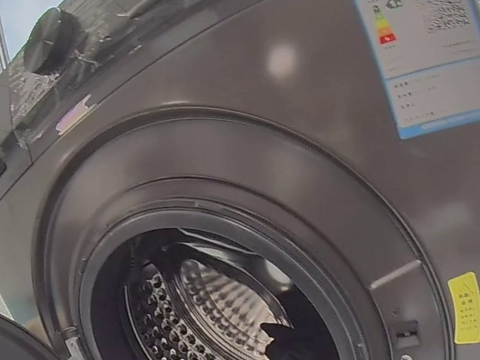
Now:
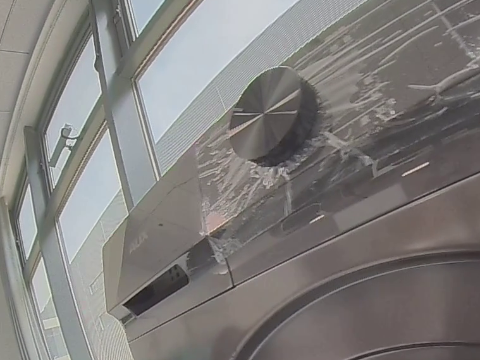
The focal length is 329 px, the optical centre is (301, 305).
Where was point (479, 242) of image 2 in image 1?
[157, 107]
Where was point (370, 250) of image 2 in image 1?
[103, 122]
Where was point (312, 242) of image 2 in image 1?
[73, 122]
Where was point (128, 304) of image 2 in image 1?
out of view
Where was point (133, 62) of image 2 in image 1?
out of view
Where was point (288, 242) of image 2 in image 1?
[60, 125]
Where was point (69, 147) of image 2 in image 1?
out of view
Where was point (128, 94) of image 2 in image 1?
out of view
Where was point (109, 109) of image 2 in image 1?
out of view
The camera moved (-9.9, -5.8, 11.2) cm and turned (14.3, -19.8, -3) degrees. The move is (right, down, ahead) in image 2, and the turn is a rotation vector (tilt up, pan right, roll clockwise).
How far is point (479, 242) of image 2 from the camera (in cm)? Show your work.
In image 1: (157, 107)
Lens distortion: too large to triangulate
Estimated depth ≈ 13.9 cm
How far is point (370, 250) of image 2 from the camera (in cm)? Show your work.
In image 1: (103, 122)
Lens distortion: too large to triangulate
Estimated depth ≈ 17.0 cm
